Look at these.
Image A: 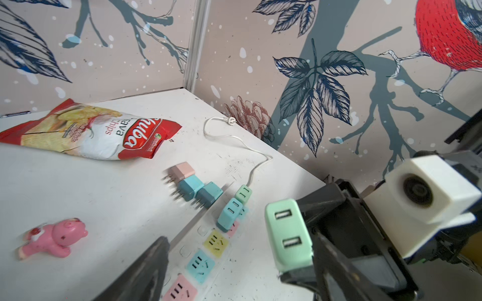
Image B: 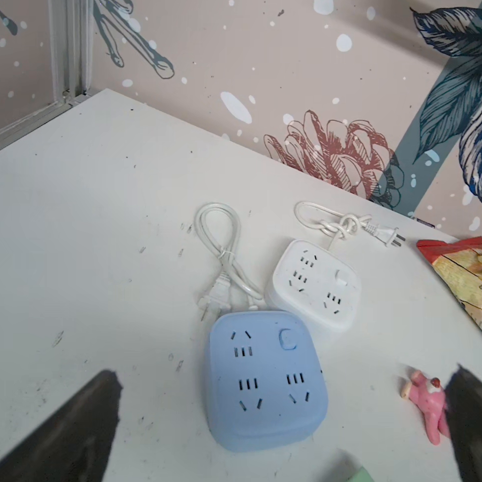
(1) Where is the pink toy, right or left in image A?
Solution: left
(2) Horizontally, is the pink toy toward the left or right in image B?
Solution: right
